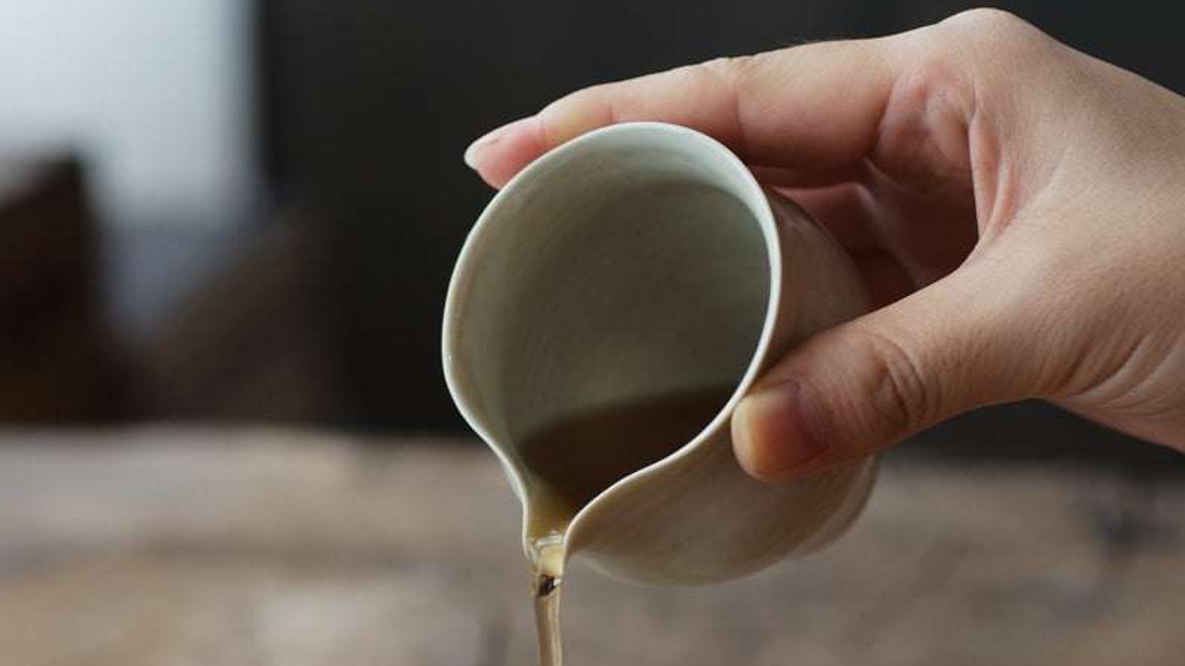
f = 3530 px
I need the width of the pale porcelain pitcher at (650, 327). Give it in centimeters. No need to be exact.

Around 8 cm

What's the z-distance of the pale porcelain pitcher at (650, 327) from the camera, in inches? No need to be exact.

Around 28 in

